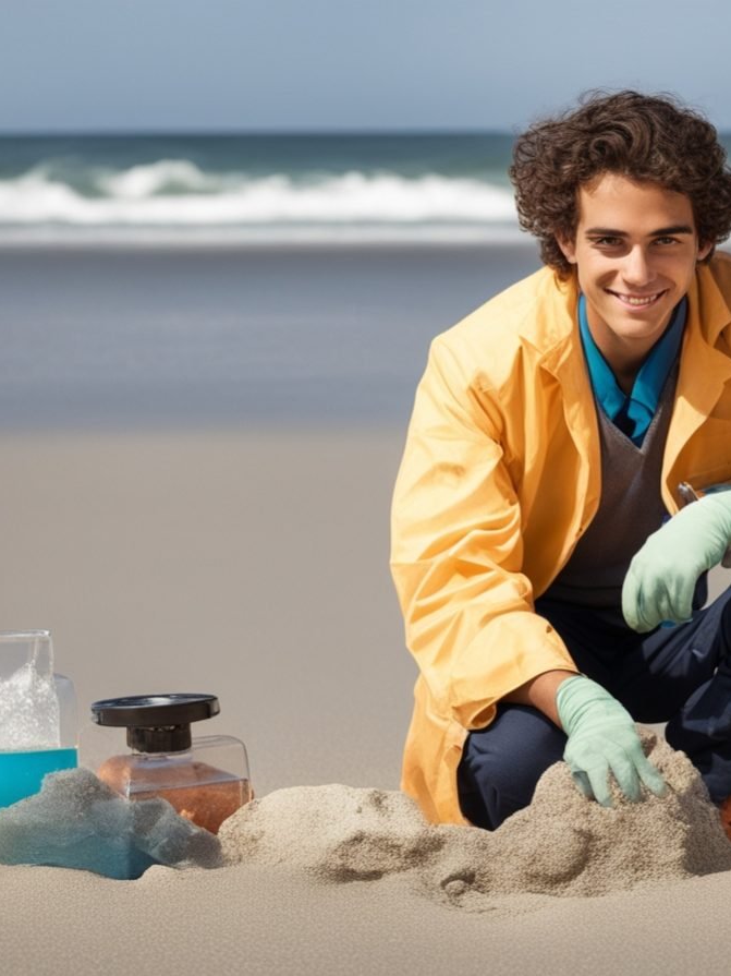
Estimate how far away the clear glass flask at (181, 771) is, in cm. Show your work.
Edges: (97, 770), (249, 770)
Physical size ≈ 21.9 cm
Size in pixels = 249 − 97 = 152 px
Focal length ≈ 1820 px
Distance = focal length × physical size ÷ size in pixels = 1820 × 21.9 ÷ 152 = 262.2 cm
